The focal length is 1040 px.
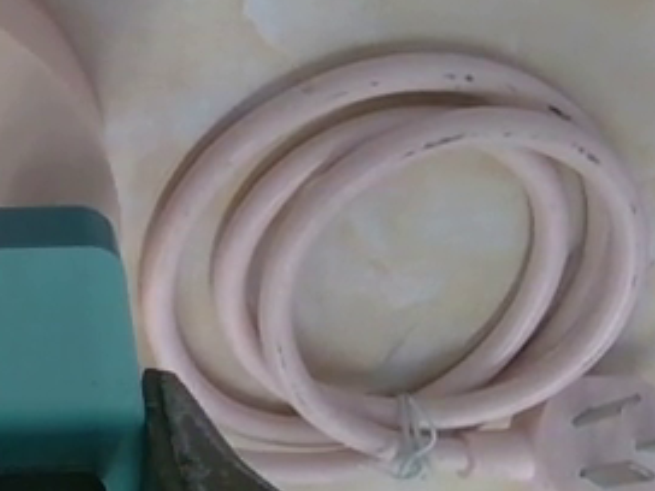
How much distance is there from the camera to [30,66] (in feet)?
0.499

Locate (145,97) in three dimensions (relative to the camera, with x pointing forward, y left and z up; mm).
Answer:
(194, 34, 28)

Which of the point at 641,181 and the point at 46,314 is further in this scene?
the point at 641,181

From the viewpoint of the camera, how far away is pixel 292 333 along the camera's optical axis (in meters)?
0.224

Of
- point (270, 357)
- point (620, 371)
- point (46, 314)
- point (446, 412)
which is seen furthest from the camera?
point (620, 371)

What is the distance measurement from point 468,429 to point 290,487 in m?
0.047

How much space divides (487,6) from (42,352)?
117 millimetres

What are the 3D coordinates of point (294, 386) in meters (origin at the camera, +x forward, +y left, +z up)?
(0.226, 0.008, -0.030)

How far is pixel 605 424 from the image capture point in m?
0.252

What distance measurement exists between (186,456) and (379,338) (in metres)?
0.134

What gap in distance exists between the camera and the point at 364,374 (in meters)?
0.250

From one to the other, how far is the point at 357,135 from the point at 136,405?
0.306 ft

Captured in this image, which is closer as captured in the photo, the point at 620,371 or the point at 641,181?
the point at 641,181

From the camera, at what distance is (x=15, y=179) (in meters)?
0.162

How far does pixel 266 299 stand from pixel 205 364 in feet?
0.087

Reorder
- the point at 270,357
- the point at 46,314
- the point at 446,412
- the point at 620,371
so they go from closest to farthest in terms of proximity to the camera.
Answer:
the point at 46,314 < the point at 270,357 < the point at 446,412 < the point at 620,371

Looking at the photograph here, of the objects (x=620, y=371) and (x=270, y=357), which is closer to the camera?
(x=270, y=357)

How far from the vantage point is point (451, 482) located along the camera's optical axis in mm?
281

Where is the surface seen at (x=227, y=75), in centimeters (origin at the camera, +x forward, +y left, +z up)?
(19.6, 1.9, 3.2)

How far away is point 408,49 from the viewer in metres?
0.205

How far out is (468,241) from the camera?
0.237m

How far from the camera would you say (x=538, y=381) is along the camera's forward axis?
9.68 inches

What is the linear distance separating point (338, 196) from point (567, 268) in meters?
0.066
